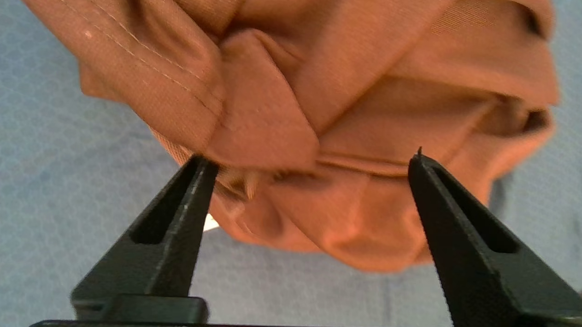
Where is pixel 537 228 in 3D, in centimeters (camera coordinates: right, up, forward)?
(22.0, -5.8, 26.3)

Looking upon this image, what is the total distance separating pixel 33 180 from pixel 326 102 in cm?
16.8

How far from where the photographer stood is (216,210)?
16.3cm

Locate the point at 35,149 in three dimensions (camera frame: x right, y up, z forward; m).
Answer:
(-0.142, 0.008, 0.165)

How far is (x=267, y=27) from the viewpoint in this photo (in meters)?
0.135

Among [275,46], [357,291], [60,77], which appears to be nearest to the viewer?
[275,46]

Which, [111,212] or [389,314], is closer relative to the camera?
[111,212]

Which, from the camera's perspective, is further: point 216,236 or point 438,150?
point 216,236

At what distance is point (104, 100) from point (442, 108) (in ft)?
0.602

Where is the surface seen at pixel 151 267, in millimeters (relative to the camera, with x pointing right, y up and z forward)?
(-32, -24, 68)

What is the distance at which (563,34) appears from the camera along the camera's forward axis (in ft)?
0.805

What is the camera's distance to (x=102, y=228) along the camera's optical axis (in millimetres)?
178

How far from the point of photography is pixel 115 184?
0.177 meters

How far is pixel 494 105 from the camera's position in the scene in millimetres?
150

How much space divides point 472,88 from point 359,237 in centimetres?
9.0

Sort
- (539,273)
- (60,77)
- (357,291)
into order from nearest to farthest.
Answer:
(539,273), (60,77), (357,291)

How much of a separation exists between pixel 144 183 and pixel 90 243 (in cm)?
4.8

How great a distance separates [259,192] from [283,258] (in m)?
0.076

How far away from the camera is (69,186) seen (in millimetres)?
171

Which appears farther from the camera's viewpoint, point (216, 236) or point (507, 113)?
point (216, 236)

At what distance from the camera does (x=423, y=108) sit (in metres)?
0.148

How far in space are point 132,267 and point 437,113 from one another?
144mm

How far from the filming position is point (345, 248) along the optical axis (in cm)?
15.0
